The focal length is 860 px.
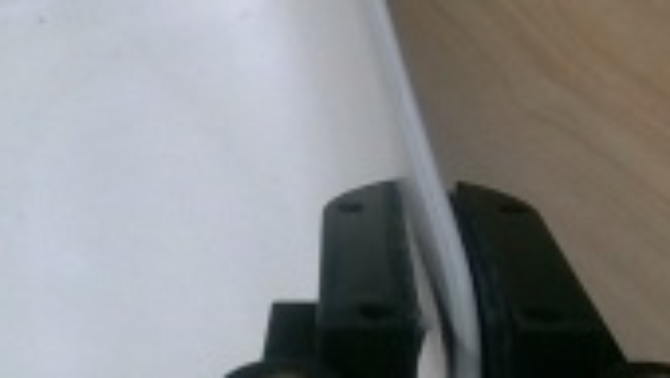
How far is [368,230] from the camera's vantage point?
0.096 metres

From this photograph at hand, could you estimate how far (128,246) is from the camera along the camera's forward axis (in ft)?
0.822

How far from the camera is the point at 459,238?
0.094 metres

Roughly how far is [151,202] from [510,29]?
0.424ft

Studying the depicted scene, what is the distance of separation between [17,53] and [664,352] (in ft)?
0.736

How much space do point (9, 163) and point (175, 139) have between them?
0.178ft

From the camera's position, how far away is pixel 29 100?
28.1 centimetres

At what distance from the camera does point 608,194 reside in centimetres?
24.8

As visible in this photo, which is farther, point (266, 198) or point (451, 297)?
point (266, 198)

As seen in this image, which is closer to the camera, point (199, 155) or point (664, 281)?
point (664, 281)

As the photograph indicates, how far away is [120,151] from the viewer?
0.874 feet

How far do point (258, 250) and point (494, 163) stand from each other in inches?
2.99

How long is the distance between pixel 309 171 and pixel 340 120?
0.057 ft

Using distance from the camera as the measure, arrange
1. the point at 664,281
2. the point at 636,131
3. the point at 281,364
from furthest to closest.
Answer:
the point at 636,131 → the point at 664,281 → the point at 281,364

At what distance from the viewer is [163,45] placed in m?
0.284

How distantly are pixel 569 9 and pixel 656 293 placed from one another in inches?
4.11

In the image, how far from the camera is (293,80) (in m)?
0.266

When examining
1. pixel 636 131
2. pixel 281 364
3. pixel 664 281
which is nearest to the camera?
pixel 281 364

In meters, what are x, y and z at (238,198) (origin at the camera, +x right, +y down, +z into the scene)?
(-0.028, 0.003, 0.251)

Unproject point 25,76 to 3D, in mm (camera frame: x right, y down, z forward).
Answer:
(-103, -37, 287)

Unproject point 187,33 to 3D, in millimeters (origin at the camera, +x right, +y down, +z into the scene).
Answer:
(-49, -51, 285)

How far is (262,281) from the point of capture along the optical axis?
236mm

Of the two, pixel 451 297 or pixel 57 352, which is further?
pixel 57 352
